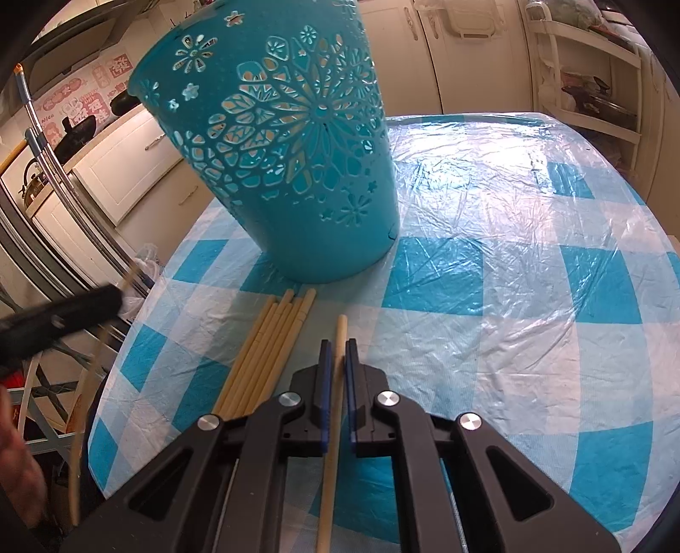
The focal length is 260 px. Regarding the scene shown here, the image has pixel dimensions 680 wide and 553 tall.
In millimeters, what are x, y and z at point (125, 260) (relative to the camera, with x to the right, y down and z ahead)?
(-497, -58, 451)

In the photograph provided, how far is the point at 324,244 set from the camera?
138 mm

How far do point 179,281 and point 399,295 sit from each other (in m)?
0.211

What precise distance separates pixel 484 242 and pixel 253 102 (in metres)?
0.146

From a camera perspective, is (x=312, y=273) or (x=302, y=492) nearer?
(x=302, y=492)

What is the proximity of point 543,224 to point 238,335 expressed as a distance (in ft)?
0.720

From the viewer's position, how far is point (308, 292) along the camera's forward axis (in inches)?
6.30

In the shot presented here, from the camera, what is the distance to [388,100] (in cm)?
81.2

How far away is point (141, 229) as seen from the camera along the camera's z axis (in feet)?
2.786

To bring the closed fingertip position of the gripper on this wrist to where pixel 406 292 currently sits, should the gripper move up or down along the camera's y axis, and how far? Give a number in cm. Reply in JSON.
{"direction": "up", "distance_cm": 3.2}

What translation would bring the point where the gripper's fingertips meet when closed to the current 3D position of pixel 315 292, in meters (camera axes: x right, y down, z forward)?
(-0.016, -0.032, 0.034)

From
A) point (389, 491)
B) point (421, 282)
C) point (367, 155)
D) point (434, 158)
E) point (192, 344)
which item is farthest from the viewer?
point (434, 158)

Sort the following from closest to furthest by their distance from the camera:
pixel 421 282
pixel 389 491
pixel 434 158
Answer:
1. pixel 389 491
2. pixel 421 282
3. pixel 434 158

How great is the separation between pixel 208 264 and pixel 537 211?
282mm

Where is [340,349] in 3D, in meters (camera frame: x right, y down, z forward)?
(0.000, 0.032, 0.128)

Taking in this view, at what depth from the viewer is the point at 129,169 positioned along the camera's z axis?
71.8 centimetres

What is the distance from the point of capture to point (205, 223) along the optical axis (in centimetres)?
28.1

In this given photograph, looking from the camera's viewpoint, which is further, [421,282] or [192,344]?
[192,344]

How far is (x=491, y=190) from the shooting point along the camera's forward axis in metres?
0.169

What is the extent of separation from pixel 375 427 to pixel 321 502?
0.057 metres

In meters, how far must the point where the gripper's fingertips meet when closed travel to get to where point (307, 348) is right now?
0.022

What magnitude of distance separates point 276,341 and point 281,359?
0.012m

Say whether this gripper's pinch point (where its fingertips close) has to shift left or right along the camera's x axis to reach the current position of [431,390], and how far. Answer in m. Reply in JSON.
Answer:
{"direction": "right", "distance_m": 0.040}

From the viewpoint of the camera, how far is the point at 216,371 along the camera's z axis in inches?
5.83

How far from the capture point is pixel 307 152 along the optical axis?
9.7 cm

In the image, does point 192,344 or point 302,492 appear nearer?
point 302,492

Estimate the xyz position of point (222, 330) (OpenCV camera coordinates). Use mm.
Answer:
(-82, 32, 168)
